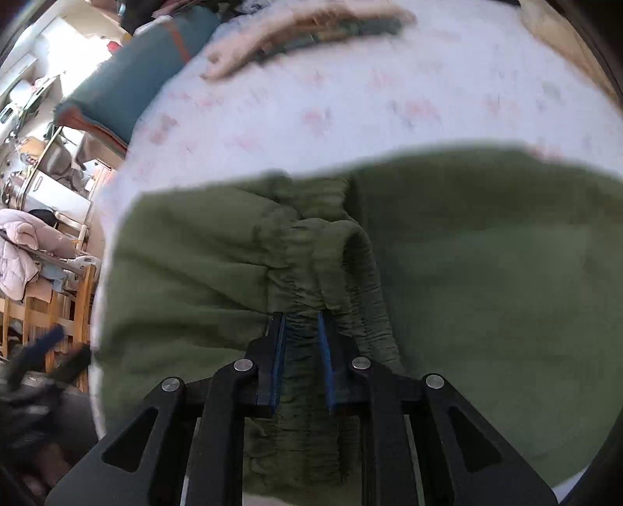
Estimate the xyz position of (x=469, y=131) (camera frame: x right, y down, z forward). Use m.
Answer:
(0.144, -0.109, 0.148)

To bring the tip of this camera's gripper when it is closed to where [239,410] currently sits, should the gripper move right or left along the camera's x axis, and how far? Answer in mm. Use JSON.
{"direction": "left", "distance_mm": 20}

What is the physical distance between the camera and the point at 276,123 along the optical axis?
22.8 cm

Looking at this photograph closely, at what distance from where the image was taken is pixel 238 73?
292 mm

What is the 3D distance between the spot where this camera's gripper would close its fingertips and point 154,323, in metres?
0.096

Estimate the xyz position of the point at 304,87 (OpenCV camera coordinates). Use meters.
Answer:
(0.002, -0.206, 0.238)

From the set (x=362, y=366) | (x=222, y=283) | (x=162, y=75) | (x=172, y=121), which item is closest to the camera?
(x=362, y=366)

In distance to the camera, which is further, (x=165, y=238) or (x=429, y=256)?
(x=165, y=238)

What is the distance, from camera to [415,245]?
0.417 feet

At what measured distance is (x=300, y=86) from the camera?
0.789 ft

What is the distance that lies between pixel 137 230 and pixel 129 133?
13.32 inches

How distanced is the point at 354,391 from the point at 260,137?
0.792 ft

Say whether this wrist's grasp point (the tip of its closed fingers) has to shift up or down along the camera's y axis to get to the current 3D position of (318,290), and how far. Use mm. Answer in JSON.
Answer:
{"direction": "up", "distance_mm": 22}

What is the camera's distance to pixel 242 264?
0.413ft

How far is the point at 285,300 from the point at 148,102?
544mm

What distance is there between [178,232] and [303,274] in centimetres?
9.0

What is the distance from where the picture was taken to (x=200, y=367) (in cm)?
12.0

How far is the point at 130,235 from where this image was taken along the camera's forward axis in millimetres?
156

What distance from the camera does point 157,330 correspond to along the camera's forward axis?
5.10 inches

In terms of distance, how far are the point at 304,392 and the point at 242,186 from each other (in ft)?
0.402

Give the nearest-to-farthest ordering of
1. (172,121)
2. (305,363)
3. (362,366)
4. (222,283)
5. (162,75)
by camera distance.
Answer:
(362,366), (305,363), (222,283), (172,121), (162,75)

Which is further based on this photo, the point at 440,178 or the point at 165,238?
the point at 165,238

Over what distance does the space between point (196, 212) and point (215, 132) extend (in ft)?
0.616

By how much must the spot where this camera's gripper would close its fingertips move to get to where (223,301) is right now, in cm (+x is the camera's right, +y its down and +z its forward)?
(-4.6, -1.2, 0.1)

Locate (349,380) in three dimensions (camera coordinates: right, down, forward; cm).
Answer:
(1.5, 4.0, 7.0)

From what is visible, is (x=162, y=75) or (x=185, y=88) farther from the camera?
(x=162, y=75)

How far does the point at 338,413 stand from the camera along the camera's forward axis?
6.3 cm
